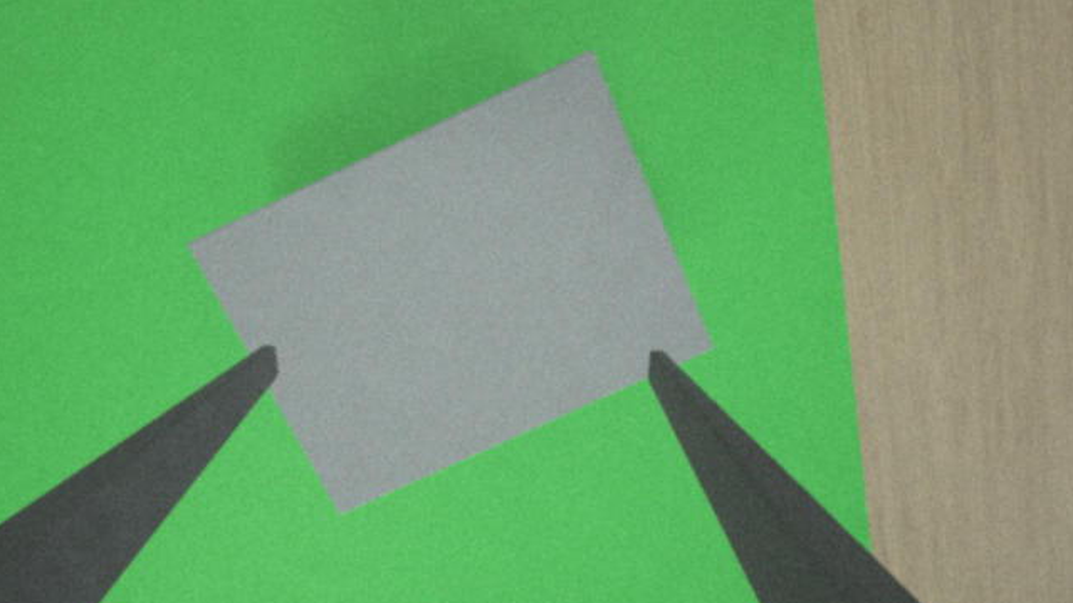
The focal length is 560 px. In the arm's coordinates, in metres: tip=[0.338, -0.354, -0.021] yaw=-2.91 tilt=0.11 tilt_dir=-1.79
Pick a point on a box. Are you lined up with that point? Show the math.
Box: at (459, 284)
Where the gripper would land: (466, 298)
Error right in the picture ≈ -0.003 m
Error up in the picture ≈ 0.005 m
Picture right, in the arm's axes = (cos(yaw), sin(yaw)) = (cos(-2.91), sin(-2.91)) = (-0.973, -0.230)
Picture up, in the arm's axes = (-sin(yaw), cos(yaw)) = (0.230, -0.973)
Move = error right * picture right + error up * picture up = -0.003 * (-0.973, -0.230) + 0.005 * (0.230, -0.973) = (0.004, -0.004) m
New position = tip + move = (0.338, -0.354) + (0.004, -0.004) = (0.342, -0.358) m
Distance to move = sqrt(0.004^2 + (-0.004)^2) = 0.006 m
Lined up (within 0.02 m)? 0.006 < 0.02, so yes
